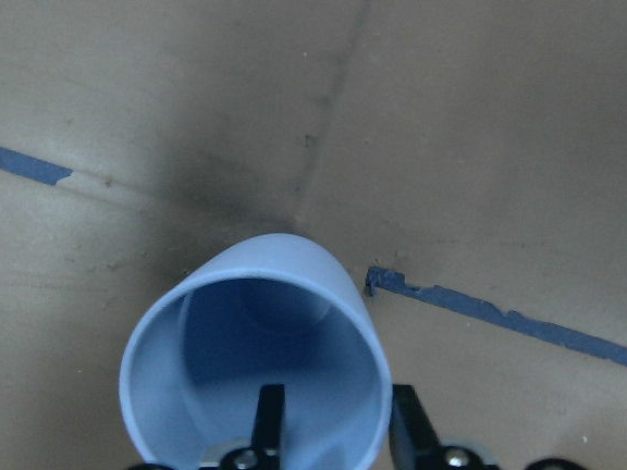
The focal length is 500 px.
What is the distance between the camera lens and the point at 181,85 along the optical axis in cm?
22.6

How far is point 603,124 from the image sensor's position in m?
0.24

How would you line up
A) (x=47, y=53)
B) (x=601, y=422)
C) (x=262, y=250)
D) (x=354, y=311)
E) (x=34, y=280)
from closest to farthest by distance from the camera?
(x=354, y=311), (x=262, y=250), (x=47, y=53), (x=34, y=280), (x=601, y=422)

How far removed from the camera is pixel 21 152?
0.23 meters

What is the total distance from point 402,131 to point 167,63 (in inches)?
4.40

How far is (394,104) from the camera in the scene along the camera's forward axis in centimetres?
23.3

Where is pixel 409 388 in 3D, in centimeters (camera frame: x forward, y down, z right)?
(15.2, 4.6, 2.9)

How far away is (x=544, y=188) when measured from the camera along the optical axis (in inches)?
9.65

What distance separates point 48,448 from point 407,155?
0.24 metres

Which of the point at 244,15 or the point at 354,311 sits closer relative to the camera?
the point at 354,311

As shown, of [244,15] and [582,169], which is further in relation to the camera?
[582,169]

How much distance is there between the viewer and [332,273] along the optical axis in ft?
0.57

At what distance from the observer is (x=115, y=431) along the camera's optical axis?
261 mm

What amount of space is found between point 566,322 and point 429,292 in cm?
7.4

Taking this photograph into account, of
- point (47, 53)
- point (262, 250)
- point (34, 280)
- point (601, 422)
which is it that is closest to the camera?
point (262, 250)

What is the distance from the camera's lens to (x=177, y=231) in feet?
0.79

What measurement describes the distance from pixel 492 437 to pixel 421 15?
0.22 metres

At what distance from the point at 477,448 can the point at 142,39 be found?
0.27 metres

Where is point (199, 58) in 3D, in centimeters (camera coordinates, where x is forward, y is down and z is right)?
(22.4, -8.0, -5.1)

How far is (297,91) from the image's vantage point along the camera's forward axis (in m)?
0.23

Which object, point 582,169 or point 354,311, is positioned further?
point 582,169

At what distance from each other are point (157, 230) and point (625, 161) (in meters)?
0.23

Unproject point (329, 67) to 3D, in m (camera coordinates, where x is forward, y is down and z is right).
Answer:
(0.228, -0.076, 0.007)
